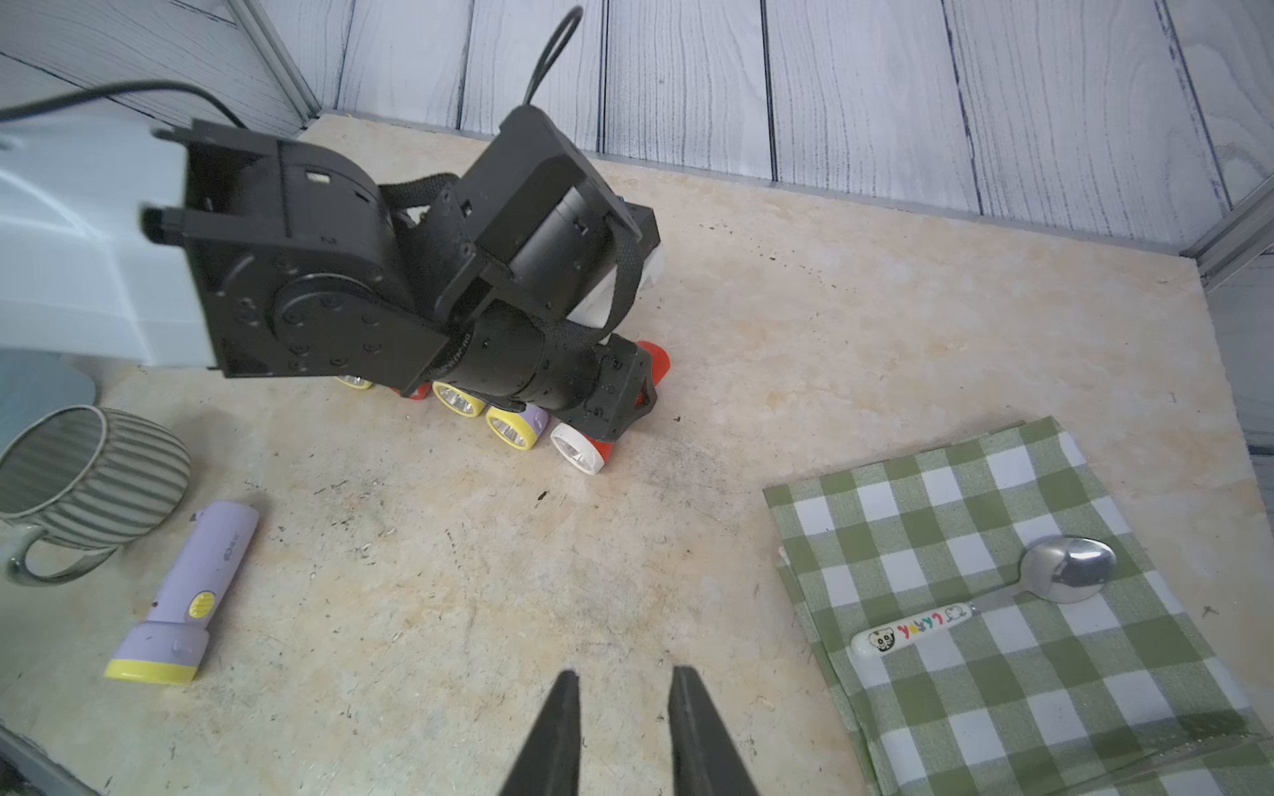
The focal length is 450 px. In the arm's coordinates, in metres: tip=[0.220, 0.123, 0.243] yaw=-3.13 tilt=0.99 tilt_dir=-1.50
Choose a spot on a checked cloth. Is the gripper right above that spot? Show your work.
Checked cloth: pixel (1037, 698)
Spot straight below the gripper: (660, 695)
Offset right in the image ≈ 0.223 m
Offset up in the image ≈ 0.000 m
Image right, in the arm's axes = (cos(yaw), sin(yaw)) = (cos(-3.13), sin(-3.13)) = (-1.000, -0.012)
Image up, in the arm's axes = (-sin(yaw), cos(yaw)) = (0.012, -1.000)
Move = offset right · image right + offset up · image up = 0.223 · (-1.000, -0.012) + 0.000 · (0.012, -1.000) = (-0.223, -0.003) m
Target = tip + move = (0.220, 0.123) + (-0.223, -0.003) = (-0.003, 0.120) m
Distance to move = √((-0.223)² + (-0.003)²) = 0.223 m
Lined up (within 0.02 m)? 0.223 ≥ 0.02, so no
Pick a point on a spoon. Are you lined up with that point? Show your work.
Spoon: pixel (1068, 565)
Spot straight below the gripper: (660, 695)
Offset right in the image ≈ 0.258 m
Offset up in the image ≈ 0.068 m
Image right, in the arm's axes = (cos(yaw), sin(yaw)) = (cos(-3.13), sin(-3.13)) = (-1.000, -0.012)
Image up, in the arm's axes = (-sin(yaw), cos(yaw)) = (0.012, -1.000)
Move = offset right · image right + offset up · image up = 0.258 · (-1.000, -0.012) + 0.068 · (0.012, -1.000) = (-0.257, -0.071) m
Target = tip + move = (0.220, 0.123) + (-0.257, -0.071) = (-0.037, 0.052) m
Distance to move = √((-0.257)² + (-0.071)²) = 0.267 m
Lined up (within 0.02 m)? 0.267 ≥ 0.02, so no
